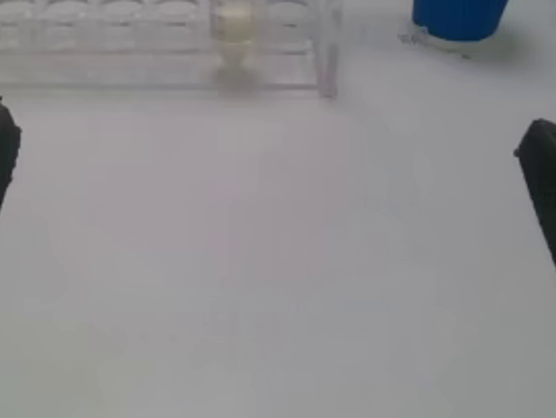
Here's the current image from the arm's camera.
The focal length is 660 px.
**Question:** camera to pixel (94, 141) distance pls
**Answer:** ~36.8 centimeters

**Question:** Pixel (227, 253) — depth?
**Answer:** ~31.4 centimeters

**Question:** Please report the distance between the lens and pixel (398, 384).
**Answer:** ~27.2 centimeters

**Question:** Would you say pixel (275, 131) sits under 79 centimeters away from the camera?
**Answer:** Yes

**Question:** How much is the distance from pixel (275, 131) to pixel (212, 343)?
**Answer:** ~15.1 centimeters

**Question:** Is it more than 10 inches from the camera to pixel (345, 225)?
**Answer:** Yes

